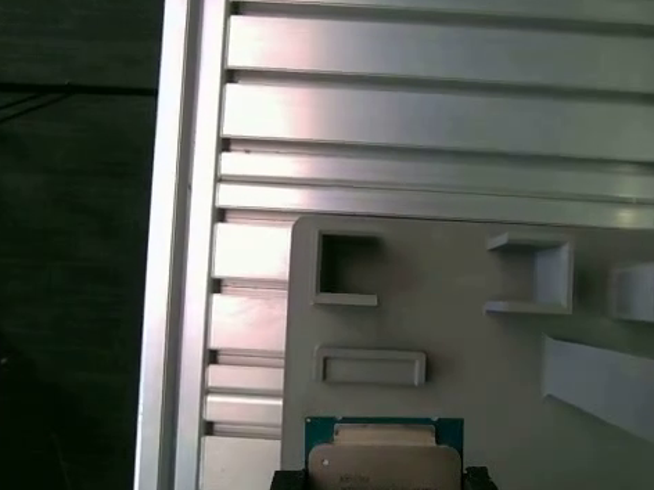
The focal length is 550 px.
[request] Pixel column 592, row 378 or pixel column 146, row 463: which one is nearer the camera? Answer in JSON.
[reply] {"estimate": "pixel column 592, row 378"}
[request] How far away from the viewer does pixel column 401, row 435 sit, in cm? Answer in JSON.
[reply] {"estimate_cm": 15}
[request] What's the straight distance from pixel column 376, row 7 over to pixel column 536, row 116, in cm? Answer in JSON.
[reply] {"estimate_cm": 11}
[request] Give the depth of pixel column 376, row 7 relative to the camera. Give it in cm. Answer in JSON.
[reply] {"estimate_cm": 32}
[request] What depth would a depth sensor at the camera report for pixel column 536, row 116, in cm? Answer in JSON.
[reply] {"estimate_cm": 31}
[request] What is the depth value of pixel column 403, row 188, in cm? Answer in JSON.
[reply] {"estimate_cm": 31}
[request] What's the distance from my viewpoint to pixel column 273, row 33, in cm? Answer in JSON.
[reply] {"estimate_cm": 32}
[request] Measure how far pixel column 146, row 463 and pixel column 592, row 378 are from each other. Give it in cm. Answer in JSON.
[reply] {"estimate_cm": 24}
